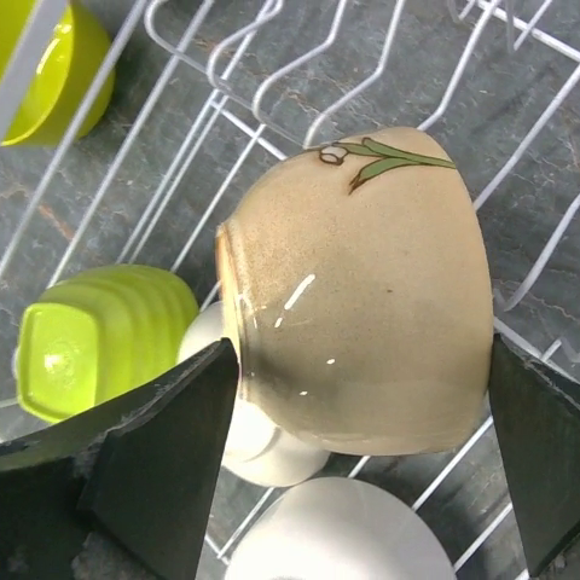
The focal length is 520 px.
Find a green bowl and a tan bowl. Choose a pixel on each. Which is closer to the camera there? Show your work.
Green bowl: at (103, 326), depth ≈ 25.0 cm
Tan bowl: at (352, 254), depth ≈ 13.0 cm
Depths: 13.0 < 25.0
Closer: tan bowl
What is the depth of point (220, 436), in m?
0.13
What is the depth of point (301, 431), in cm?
14.3
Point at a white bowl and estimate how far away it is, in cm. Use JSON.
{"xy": [337, 531], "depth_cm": 21.3}
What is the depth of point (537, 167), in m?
0.24
